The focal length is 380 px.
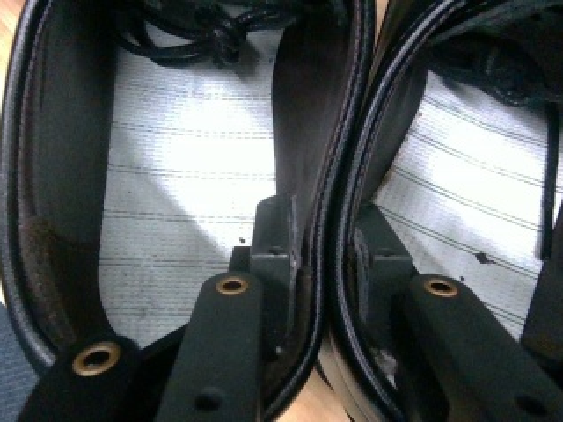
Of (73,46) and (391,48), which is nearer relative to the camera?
(391,48)

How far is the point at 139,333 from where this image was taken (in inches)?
5.65

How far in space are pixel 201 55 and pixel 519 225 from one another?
162mm

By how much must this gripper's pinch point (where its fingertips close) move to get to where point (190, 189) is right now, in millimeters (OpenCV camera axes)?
(-48, -16, 58)

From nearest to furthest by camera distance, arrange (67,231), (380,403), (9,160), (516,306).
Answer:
(380,403) → (9,160) → (67,231) → (516,306)

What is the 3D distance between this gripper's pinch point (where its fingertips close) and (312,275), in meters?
0.031

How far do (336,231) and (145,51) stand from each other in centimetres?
13.5

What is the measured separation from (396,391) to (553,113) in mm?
165

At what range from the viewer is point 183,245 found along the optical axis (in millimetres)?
164

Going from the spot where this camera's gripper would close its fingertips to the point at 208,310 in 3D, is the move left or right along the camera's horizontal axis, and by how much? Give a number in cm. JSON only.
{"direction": "left", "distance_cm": 2.0}

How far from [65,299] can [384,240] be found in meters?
0.078

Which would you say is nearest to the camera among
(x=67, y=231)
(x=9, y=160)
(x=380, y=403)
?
(x=380, y=403)

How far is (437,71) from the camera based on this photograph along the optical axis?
0.171m

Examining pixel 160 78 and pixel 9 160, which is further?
pixel 160 78

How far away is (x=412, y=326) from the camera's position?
0.220ft

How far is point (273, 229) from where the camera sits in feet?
0.287

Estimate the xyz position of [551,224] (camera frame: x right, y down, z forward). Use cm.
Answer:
(12.0, 0.6, 17.0)

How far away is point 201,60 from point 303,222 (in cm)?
12.0

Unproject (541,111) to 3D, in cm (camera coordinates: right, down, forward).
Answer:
(11.8, -4.5, 17.4)

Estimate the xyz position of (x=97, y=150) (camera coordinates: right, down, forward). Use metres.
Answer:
(-0.078, -0.026, 0.161)

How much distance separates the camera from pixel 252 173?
17.2 centimetres

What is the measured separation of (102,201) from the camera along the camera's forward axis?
16.3 centimetres

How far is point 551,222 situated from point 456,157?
1.99 inches

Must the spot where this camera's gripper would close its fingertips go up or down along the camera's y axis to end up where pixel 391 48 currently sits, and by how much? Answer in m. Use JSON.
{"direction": "up", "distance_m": 0.043}

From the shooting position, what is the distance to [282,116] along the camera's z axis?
16.2cm

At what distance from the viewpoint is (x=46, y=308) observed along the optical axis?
8.5 cm

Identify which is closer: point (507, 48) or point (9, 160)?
point (9, 160)
